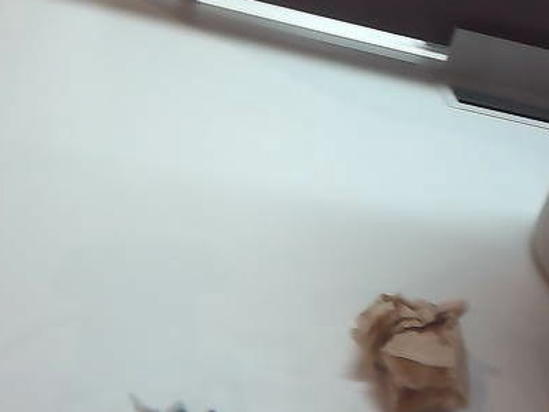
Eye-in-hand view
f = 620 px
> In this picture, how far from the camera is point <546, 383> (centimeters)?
approximately 34.2 centimeters
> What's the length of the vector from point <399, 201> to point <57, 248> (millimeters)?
approximately 250 millimeters
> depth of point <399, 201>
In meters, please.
approximately 0.469 meters
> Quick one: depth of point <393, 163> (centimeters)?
approximately 52.1 centimeters
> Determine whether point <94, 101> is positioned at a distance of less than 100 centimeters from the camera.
yes
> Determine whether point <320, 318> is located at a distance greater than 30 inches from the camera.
no
